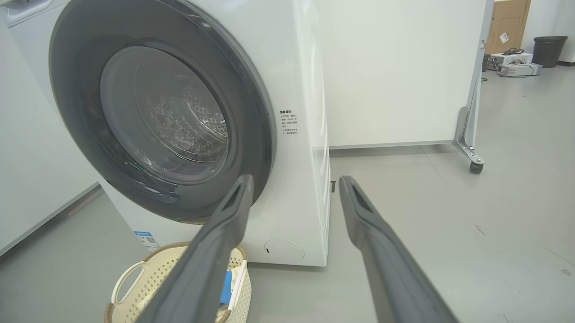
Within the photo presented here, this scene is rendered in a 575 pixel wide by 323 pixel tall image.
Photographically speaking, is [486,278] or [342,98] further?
[342,98]

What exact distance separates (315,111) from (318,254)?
34.3 cm

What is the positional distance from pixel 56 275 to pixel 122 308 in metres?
0.460

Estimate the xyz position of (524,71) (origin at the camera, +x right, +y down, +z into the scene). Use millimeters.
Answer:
(2050, -762, 1790)

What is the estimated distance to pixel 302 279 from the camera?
569 millimetres

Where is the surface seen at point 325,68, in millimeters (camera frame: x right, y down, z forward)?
(154, -354, 856)

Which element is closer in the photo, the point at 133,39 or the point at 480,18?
the point at 133,39

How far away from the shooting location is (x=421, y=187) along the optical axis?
2.644ft

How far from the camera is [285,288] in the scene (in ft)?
1.811

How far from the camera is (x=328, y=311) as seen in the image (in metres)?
0.491

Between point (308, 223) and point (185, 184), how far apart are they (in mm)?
292

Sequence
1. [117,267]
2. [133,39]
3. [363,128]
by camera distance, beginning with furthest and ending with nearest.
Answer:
1. [363,128]
2. [117,267]
3. [133,39]

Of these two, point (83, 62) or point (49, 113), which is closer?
point (83, 62)

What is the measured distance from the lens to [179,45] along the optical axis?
12.91 inches

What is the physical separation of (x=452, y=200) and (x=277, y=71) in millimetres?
737

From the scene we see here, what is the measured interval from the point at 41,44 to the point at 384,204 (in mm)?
953

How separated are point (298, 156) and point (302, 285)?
35.5 centimetres

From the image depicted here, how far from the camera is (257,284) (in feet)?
1.885

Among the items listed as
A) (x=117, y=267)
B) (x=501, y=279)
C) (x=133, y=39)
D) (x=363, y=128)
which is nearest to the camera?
(x=133, y=39)

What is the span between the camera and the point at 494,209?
66.0 cm

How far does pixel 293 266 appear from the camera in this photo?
1.978 ft

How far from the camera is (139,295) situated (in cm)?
49.7

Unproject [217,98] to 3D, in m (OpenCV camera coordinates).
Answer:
(-0.112, -0.103, 0.367)
